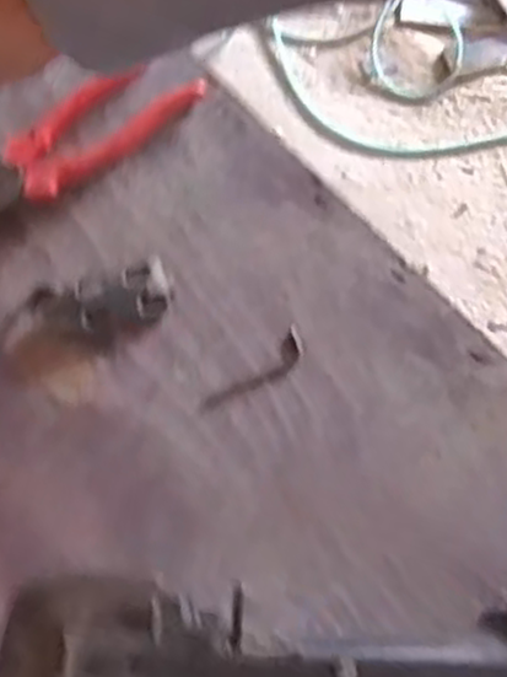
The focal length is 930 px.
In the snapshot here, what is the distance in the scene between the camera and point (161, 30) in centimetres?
43.9

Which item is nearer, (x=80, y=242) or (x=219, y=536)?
(x=219, y=536)

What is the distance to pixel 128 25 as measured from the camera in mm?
436

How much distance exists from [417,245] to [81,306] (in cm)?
104.1

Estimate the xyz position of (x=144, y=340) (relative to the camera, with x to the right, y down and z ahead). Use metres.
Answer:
(-0.061, 0.000, 0.526)

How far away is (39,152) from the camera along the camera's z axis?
55.6cm

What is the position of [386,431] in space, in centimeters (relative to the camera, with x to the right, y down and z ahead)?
(7.1, 4.9, 50.0)

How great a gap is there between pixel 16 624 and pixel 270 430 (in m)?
0.200

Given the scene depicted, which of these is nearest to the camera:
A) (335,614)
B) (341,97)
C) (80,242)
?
(335,614)

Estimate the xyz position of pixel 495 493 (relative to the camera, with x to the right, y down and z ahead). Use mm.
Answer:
(126, 79, 490)

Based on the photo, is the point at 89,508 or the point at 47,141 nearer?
the point at 89,508

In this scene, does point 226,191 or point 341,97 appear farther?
point 341,97

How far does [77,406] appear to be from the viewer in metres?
0.517

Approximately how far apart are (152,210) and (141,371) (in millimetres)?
100

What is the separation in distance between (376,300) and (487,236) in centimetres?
102.5

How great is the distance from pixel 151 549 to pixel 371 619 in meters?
0.115

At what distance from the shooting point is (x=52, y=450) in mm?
509

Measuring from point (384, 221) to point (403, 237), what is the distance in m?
0.042

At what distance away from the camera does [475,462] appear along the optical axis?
0.495 meters

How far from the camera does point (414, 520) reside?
0.485 metres

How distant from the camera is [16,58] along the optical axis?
18.76 inches

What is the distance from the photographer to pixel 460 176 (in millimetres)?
1526

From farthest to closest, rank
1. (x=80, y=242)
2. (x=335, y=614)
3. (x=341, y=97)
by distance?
(x=341, y=97)
(x=80, y=242)
(x=335, y=614)
